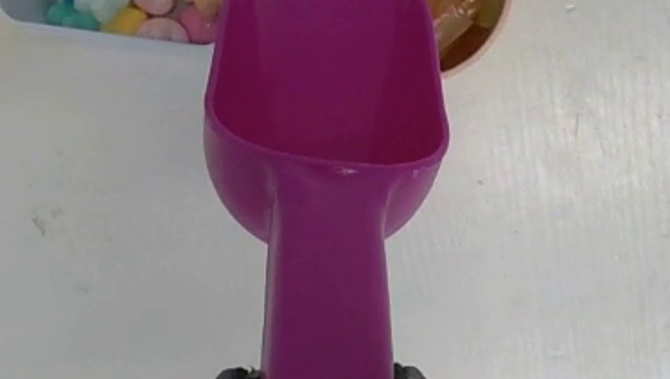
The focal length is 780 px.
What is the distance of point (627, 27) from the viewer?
1.135ft

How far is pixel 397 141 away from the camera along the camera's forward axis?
0.166 metres

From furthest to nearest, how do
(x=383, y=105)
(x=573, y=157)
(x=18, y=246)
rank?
(x=18, y=246) → (x=573, y=157) → (x=383, y=105)

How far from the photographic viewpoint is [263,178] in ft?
0.483

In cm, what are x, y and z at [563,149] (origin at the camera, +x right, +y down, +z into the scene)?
(10.5, -1.7, 35.4)

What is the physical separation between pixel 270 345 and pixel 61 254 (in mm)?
291

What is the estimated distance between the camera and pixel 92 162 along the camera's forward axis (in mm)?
379

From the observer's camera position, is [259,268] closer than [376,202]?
No

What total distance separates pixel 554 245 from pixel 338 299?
253 mm

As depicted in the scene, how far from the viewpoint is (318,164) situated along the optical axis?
14.6 centimetres

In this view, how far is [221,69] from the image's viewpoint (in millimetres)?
168

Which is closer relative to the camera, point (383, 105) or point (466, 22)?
point (383, 105)

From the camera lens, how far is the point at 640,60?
0.346 meters

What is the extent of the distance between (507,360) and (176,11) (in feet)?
0.732

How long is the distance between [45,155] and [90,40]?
8.2 cm

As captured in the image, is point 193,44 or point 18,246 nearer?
point 193,44

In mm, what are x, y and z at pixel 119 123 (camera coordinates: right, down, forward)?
(-101, -30, 376)

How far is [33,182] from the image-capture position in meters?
0.383

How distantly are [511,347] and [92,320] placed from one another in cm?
20.9

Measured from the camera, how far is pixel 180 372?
15.14 inches

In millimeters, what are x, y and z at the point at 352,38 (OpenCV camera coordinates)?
(5, -32, 175)

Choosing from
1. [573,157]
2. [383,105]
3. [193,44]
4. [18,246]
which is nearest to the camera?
[383,105]

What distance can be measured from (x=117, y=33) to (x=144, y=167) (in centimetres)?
6.4
